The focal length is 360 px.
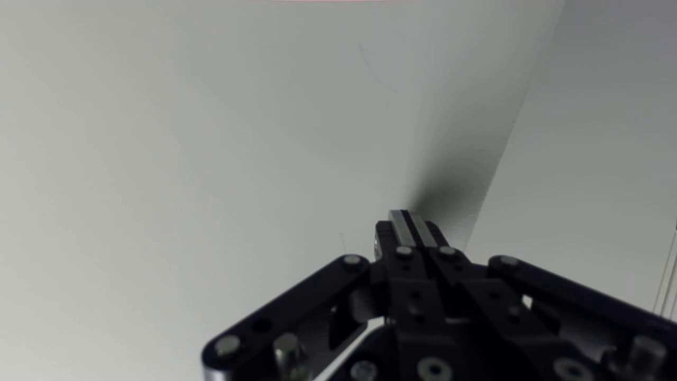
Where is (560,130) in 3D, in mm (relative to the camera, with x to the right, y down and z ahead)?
(407, -106, 648)

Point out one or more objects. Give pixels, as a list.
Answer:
- light grey cabinet door (238, 132)

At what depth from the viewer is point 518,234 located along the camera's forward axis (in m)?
0.621

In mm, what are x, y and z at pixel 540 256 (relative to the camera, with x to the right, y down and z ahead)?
(365, 116, 636)

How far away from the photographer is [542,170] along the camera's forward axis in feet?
2.083

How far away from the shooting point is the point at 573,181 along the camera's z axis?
65.4cm

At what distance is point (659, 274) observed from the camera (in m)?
0.715

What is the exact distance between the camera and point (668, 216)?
0.727 m

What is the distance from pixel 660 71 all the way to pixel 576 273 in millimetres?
459

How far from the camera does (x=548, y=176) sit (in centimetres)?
63.8

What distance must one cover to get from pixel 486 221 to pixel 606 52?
1.377ft

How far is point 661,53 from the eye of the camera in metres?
0.740

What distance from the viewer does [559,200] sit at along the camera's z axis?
25.39 inches

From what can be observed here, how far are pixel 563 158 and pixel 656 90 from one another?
0.951 feet

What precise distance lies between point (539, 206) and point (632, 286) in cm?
27.4
